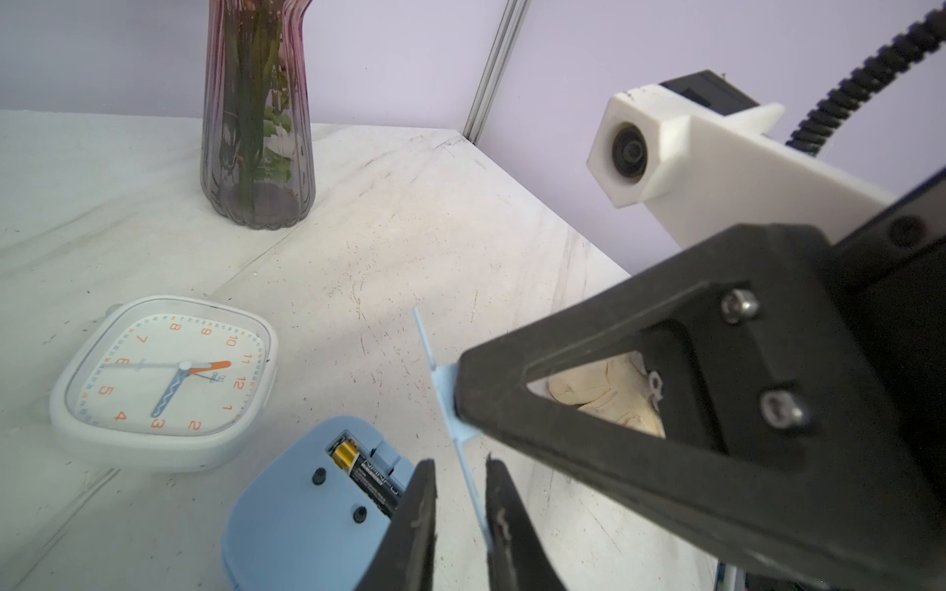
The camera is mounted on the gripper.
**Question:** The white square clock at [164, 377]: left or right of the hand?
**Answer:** Easy: left.

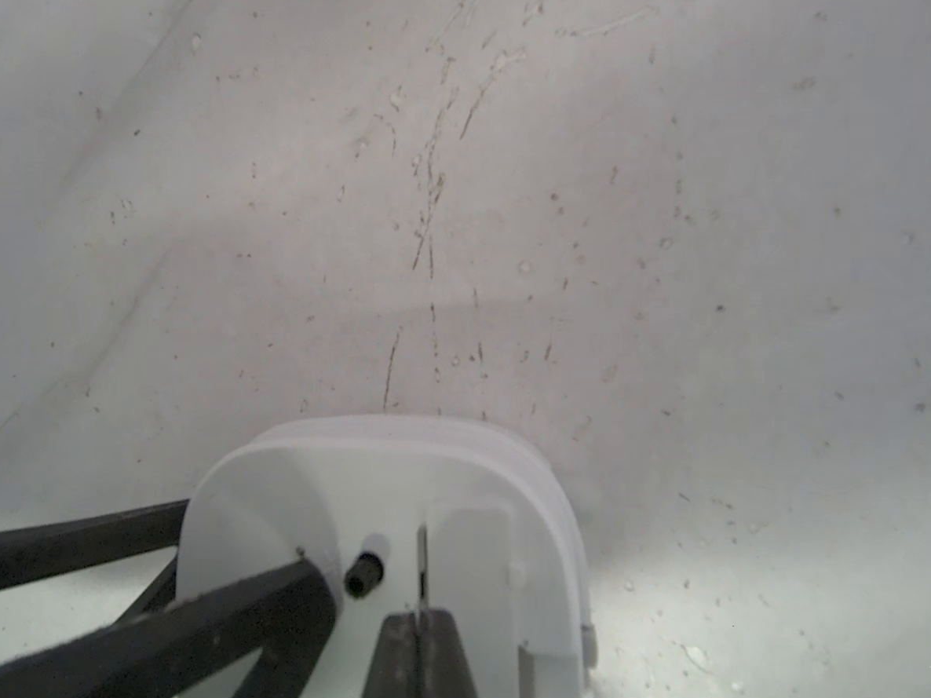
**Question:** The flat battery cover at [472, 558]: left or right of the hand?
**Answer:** Easy: right.

